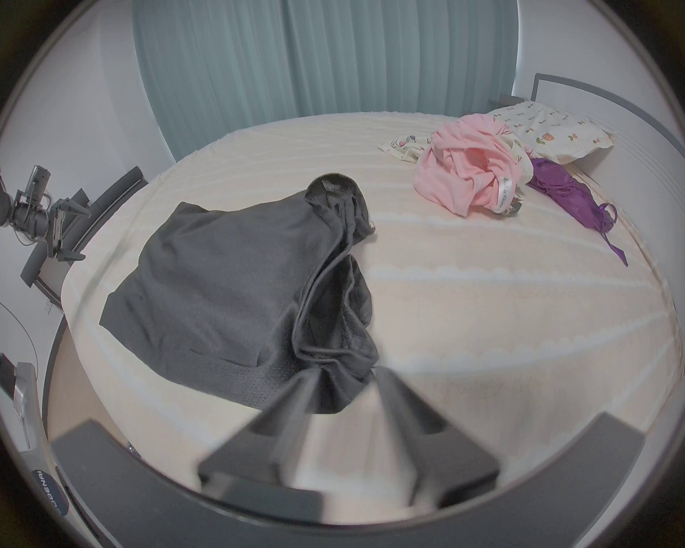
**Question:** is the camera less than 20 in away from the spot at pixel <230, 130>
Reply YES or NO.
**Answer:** NO.

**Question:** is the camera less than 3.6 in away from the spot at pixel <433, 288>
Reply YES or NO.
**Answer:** NO.

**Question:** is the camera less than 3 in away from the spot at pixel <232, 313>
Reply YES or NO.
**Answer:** NO.

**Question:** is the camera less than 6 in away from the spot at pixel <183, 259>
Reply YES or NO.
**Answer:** NO.

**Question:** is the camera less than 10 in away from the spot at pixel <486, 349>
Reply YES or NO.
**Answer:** YES.

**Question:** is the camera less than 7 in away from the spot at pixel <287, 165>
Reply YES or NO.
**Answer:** NO.

